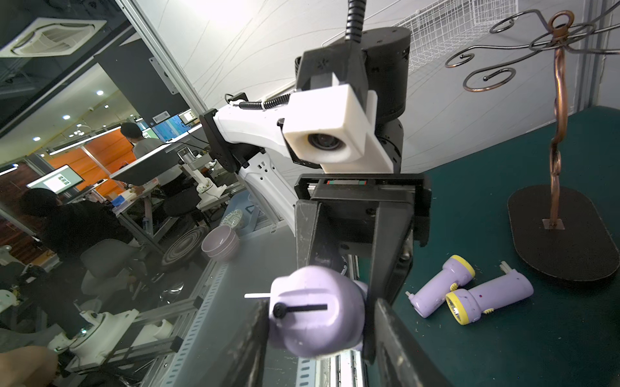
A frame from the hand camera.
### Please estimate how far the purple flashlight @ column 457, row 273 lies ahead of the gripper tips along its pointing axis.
232 millimeters

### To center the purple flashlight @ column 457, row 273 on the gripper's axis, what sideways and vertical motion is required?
Right 254 millimeters, then down 220 millimeters

